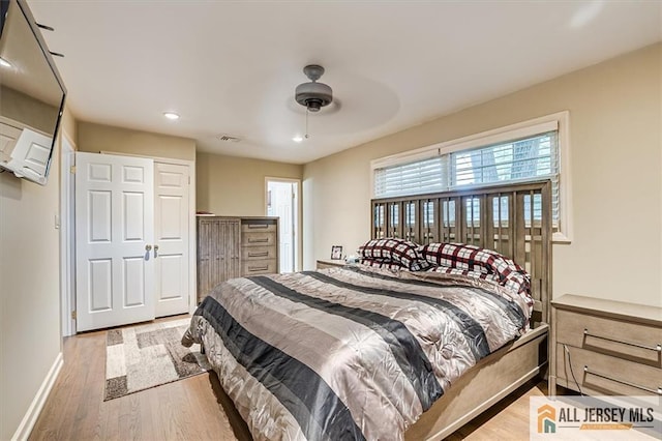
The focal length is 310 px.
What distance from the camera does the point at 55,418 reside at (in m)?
2.01

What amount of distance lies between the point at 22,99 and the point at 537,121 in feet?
11.3

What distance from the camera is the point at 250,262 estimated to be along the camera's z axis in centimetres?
499

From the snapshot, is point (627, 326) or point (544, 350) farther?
point (544, 350)

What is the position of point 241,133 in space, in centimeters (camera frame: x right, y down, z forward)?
(-117, -114, 408)

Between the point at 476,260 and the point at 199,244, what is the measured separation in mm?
3643

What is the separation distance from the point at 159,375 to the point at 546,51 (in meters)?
3.83

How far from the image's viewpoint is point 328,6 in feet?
5.66

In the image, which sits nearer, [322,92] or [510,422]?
[510,422]

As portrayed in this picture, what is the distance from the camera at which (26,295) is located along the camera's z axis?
195cm

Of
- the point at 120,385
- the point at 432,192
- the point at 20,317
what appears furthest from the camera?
the point at 432,192

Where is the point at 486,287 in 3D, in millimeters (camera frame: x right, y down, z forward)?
(1156, 496, 2320)

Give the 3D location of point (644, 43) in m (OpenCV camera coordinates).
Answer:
(2.10, -1.18, 2.09)

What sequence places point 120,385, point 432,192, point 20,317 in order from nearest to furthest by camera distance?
1. point 20,317
2. point 120,385
3. point 432,192

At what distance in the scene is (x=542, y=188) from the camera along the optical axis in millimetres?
2588

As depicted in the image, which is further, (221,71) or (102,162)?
(102,162)

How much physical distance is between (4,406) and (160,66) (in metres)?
2.29

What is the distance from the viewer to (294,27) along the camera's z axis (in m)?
1.90

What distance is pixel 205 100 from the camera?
3041mm

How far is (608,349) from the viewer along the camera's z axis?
196cm

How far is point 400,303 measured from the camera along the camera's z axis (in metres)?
1.92

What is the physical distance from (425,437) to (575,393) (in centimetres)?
145

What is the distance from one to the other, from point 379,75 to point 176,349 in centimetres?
315
